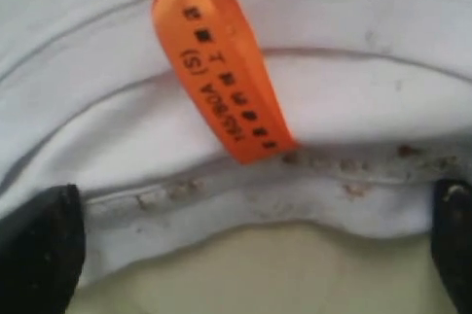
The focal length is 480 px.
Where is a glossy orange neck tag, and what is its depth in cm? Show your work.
Location: (219, 66)
Edge pixels: (184, 87), (259, 49)
Apparent size = √((259 - 184)² + (87 - 49)²) = 84 px
Real size ≈ 1.8 cm
Distance from the camera = focal length · real size / apparent size = 480 · 1.8 / 84 = 10.3 cm
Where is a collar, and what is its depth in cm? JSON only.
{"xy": [331, 22], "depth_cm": 10.4}
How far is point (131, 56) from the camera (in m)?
0.110
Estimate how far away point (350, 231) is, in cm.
11.8
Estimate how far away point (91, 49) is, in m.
0.110
